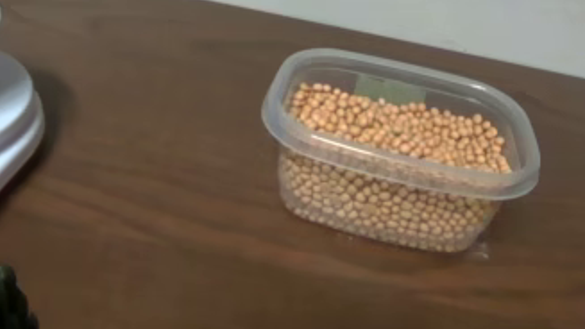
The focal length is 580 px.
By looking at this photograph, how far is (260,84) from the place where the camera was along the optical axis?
1.568 feet

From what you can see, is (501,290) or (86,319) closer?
(86,319)

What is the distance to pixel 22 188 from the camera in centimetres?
34.3

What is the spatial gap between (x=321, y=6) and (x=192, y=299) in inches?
15.13

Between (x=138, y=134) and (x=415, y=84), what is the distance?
0.629 ft

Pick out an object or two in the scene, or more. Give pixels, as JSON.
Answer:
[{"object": "clear plastic container", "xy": [399, 204]}]

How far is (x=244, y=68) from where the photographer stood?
49.6 centimetres

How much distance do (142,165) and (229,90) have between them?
0.380ft

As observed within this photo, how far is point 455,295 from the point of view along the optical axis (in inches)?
12.83

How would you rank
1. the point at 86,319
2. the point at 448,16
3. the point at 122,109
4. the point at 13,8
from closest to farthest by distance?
the point at 86,319, the point at 122,109, the point at 13,8, the point at 448,16

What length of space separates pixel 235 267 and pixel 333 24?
357mm

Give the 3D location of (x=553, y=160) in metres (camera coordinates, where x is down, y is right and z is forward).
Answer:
(-0.004, 0.209, 0.459)

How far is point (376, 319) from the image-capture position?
0.306 metres

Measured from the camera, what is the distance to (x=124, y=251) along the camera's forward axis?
318 millimetres

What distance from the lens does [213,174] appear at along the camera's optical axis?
379mm

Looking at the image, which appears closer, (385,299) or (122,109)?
(385,299)

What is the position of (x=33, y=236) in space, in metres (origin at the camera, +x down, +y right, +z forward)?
(0.038, -0.138, 0.315)

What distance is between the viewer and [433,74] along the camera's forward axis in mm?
386
